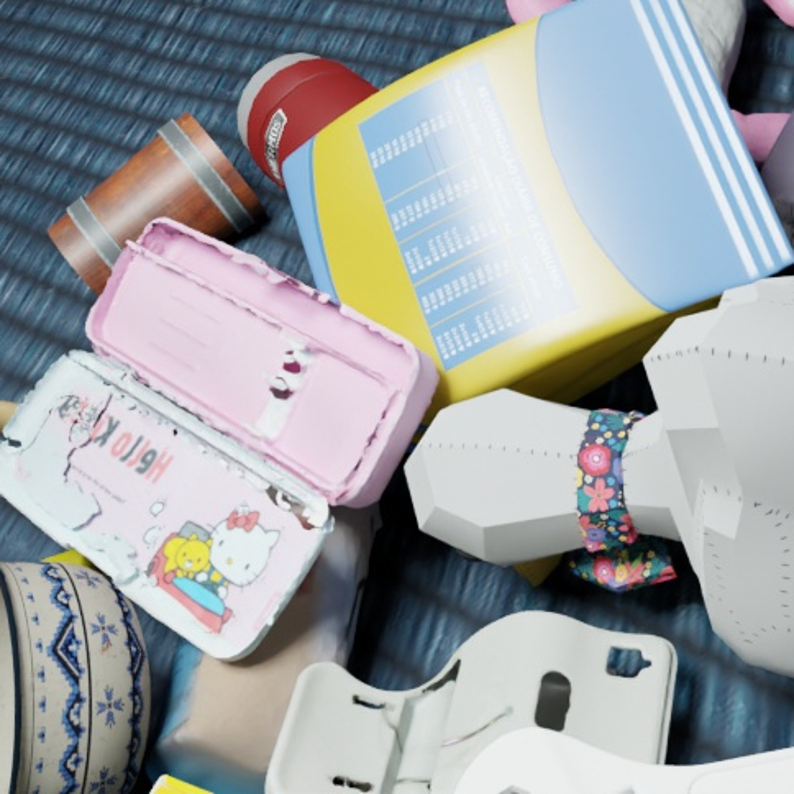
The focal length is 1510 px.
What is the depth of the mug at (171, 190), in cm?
95.4
